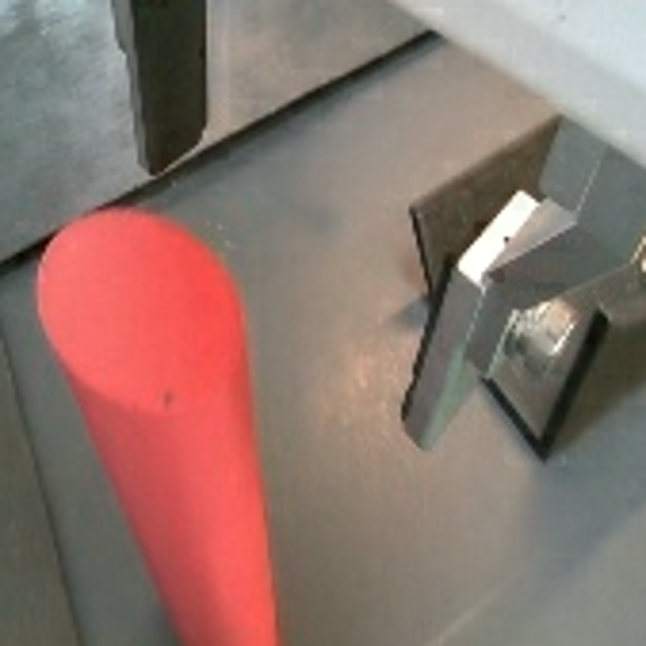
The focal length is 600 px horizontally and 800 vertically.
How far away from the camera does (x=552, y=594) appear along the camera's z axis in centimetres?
25.1

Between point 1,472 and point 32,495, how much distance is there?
0.015 m

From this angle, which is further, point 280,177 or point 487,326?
point 280,177

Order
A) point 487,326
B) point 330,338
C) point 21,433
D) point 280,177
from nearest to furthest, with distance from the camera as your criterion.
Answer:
point 487,326, point 21,433, point 330,338, point 280,177

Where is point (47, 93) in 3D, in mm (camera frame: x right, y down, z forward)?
(-159, -100, 335)

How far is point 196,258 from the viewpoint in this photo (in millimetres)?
132

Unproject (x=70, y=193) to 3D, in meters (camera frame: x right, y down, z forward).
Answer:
(-0.148, -0.058, 0.341)

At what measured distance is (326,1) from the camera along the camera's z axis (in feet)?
1.311

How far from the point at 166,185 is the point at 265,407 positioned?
14.0cm

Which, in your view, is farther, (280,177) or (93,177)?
(280,177)

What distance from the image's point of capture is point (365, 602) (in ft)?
0.810

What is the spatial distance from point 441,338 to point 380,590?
15.0 cm

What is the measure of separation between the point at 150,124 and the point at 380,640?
17.4cm

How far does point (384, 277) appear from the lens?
0.334 metres

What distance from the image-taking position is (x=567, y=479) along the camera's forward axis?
0.909 feet

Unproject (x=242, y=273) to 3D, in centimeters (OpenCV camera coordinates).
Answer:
(-4.5, -2.1, 33.4)

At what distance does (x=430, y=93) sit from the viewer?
411mm

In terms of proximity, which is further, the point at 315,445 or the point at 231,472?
the point at 315,445

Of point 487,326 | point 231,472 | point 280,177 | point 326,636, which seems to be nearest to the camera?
point 487,326

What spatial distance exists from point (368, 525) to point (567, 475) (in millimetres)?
91

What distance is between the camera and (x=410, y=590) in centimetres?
25.0

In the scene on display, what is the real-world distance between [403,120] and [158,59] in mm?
273

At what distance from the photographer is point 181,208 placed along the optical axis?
359mm
